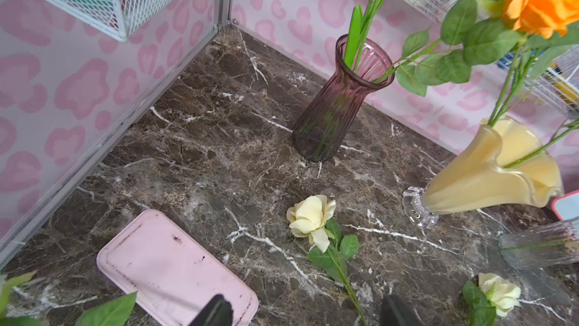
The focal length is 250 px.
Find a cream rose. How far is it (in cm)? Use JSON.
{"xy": [310, 214], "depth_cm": 40.6}
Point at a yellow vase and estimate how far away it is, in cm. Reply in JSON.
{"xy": [473, 184], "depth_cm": 39.9}
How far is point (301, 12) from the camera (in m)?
0.58
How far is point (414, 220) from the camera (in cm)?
53.7
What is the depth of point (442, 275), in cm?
50.1
